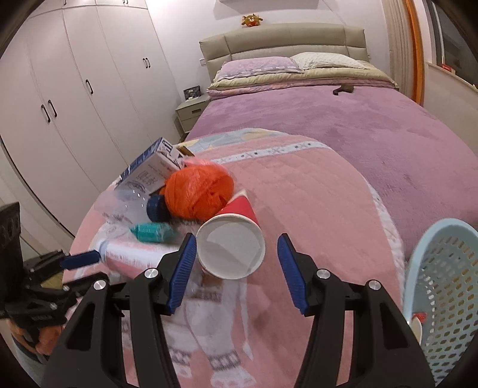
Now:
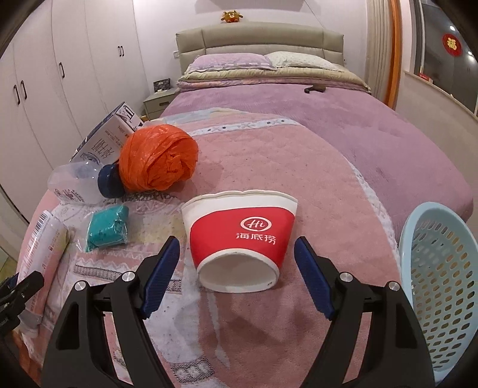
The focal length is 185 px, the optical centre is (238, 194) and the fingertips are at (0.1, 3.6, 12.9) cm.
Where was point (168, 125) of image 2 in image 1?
[206, 164]
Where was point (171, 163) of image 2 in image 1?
[212, 200]
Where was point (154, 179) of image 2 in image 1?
[198, 212]
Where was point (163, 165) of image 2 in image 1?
[205, 202]
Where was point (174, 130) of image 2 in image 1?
[212, 170]
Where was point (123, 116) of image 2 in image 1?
[163, 151]
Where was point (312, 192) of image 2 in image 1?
[333, 221]
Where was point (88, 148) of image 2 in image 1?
[132, 177]
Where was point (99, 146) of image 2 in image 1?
[143, 175]
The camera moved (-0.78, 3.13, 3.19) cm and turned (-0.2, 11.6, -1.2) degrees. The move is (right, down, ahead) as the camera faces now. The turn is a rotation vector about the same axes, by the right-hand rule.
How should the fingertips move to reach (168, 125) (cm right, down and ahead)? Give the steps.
Match in image 1: (206, 164)
Lens distortion: too large to triangulate
Depth ≈ 15.5 cm
Right of the camera ≈ -6.6 cm
Down from the camera ≈ -6.5 cm
From the fingertips = (right, down, depth) - fingertips = (-6.6, -6.5, 15.5) - (0.1, 3.6, 12.9) = (-6.7, -10.1, 2.6) cm
If I closed now, would that point be between the fingertips? no
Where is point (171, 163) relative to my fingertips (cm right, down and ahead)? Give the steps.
Match in image 1: (212, 200)
Lens distortion: small
Without the rotation = (212, 200) rotated by (0.2, -11.6, 1.2) degrees = (172, 199)
Parallax in y = 199 - 163 = 36 px
Pixels from centre = 199 - 194 = 5 px
Depth = (focal length · move down - pixels from centre · move ahead) / parallax = (185 · 3.13 - 5 · 3.19) / 36 = (579.05 - 15.95) / 36 = 563.1 / 36 = 15.6 cm
Right of the camera ≈ -6.0 cm
Down from the camera ≈ -2.8 cm
From the fingertips = (right, down, depth) - fingertips = (-6.0, -2.8, 15.6) - (0.1, 3.6, 12.9) = (-6.1, -6.4, 2.7) cm
If I closed now, would that point be between the fingertips? no
